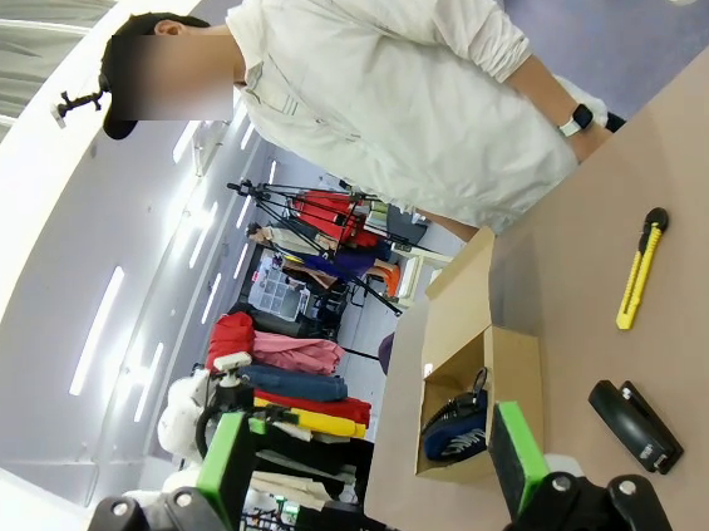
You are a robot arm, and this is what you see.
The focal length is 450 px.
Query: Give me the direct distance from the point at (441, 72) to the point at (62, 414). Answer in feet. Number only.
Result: 11
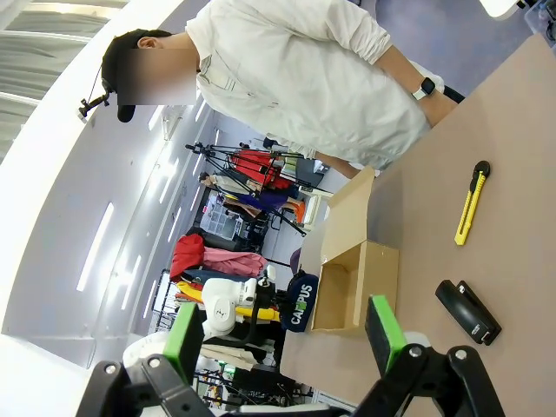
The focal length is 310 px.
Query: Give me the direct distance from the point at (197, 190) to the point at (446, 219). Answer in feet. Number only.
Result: 18
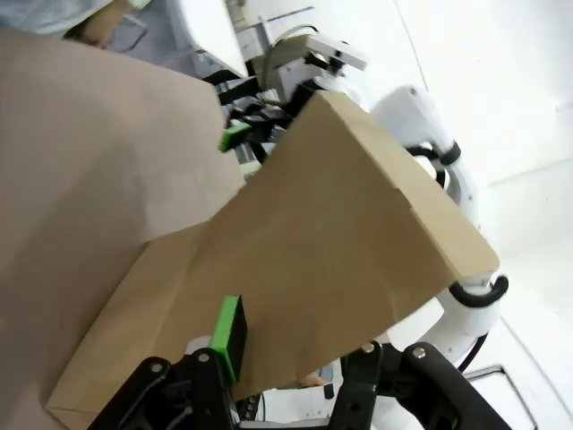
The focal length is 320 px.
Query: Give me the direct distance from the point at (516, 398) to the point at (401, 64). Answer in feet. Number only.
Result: 13
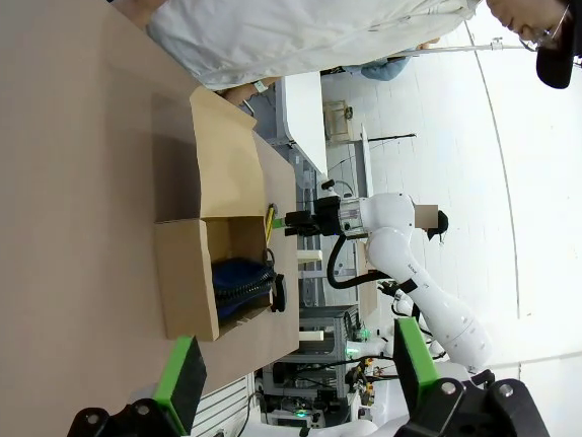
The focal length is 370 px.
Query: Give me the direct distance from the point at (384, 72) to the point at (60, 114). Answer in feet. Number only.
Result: 9
